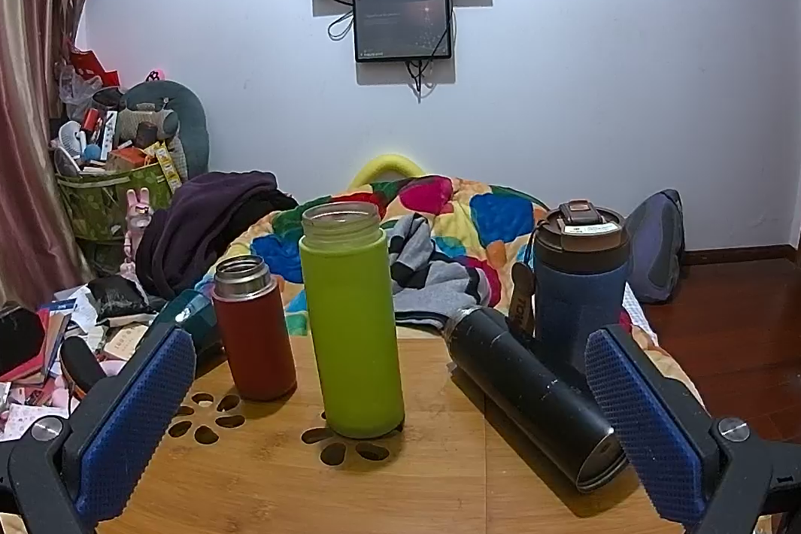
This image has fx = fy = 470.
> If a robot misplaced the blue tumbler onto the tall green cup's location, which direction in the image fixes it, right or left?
right
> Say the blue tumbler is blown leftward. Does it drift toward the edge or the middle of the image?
the middle
